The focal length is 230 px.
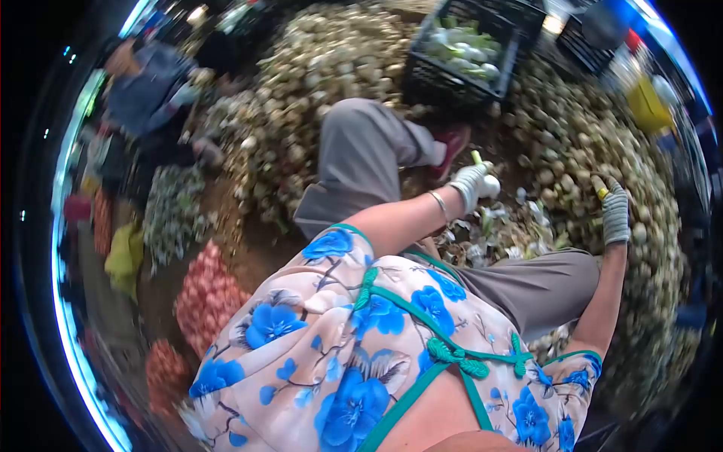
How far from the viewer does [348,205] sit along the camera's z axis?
0.396 meters

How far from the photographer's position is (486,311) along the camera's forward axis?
0.240 metres

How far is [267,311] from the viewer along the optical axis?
5.69 inches

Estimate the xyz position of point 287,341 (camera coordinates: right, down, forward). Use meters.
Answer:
(-0.055, 0.070, 0.122)

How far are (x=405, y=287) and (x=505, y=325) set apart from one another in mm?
149

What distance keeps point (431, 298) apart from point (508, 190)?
70.1 centimetres

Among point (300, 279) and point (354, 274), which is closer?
point (300, 279)

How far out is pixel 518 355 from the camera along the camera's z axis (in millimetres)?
200

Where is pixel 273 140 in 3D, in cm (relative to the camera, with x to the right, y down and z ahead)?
(-30.6, -26.0, 59.9)

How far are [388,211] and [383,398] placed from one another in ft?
0.799

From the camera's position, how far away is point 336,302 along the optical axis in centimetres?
18.3

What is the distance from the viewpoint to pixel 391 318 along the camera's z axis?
0.170 m

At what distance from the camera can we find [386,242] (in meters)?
0.325

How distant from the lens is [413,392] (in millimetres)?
131

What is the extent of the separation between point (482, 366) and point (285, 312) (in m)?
0.171

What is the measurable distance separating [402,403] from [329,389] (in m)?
0.052

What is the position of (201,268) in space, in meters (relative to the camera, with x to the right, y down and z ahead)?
(-0.648, 0.148, 0.664)

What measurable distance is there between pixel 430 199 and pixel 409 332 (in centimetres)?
21.9

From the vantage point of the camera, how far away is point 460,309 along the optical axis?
0.716 ft
